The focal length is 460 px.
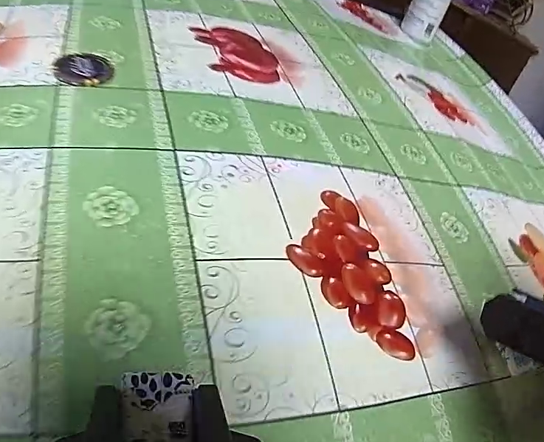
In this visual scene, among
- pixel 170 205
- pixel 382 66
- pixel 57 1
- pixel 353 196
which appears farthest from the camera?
pixel 382 66

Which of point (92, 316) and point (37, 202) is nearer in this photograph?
point (92, 316)

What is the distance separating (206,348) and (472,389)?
0.128m

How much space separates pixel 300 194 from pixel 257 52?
157mm

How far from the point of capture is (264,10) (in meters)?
0.414

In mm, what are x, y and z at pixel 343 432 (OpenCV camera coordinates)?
(29, 74, 151)

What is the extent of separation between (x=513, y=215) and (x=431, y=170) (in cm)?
8.0

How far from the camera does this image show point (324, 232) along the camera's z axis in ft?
0.710

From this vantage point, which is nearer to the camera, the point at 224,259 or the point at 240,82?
the point at 224,259

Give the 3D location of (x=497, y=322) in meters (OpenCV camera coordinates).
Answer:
(0.094, 0.037, 0.167)

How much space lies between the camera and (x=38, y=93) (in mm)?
220

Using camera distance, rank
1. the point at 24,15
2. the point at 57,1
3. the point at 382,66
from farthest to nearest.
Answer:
the point at 382,66 → the point at 57,1 → the point at 24,15

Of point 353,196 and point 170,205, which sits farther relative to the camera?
point 353,196

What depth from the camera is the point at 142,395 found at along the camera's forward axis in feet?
0.347

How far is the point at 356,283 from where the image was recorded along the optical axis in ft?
0.660

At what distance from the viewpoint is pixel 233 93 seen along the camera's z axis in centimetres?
27.9

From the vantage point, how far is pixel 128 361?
5.50 inches

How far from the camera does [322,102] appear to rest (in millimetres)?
311

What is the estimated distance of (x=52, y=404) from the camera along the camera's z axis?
12.0 centimetres

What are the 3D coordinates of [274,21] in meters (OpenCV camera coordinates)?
(0.012, -0.188, 0.402)

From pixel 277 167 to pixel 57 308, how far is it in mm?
136

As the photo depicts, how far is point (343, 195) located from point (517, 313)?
0.113 m

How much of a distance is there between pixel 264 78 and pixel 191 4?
0.434ft
